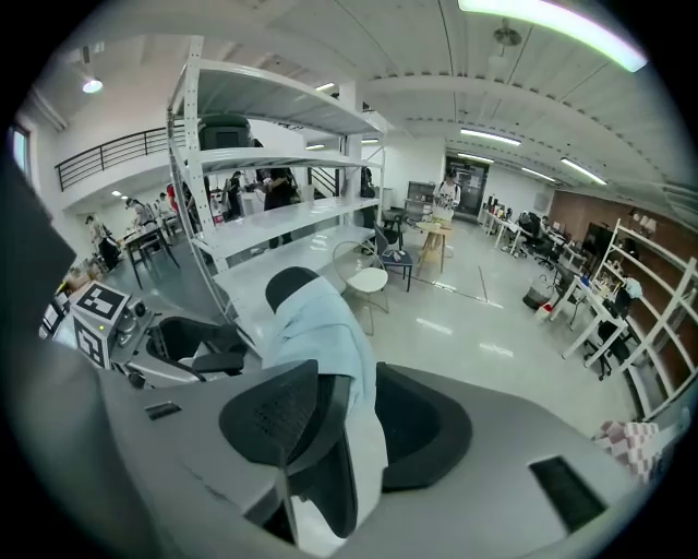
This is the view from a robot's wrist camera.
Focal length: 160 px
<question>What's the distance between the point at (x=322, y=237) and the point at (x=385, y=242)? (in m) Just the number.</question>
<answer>0.76</answer>
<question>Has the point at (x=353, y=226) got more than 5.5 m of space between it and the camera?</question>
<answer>no</answer>
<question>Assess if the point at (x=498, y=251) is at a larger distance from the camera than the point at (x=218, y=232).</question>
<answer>yes</answer>
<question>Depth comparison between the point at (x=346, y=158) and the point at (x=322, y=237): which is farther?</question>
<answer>point at (x=322, y=237)</answer>
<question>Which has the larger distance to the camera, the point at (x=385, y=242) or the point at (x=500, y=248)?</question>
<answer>point at (x=500, y=248)</answer>
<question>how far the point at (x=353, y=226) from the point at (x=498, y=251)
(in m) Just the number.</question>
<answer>4.12</answer>
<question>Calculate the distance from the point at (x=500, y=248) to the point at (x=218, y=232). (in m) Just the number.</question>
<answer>5.97</answer>
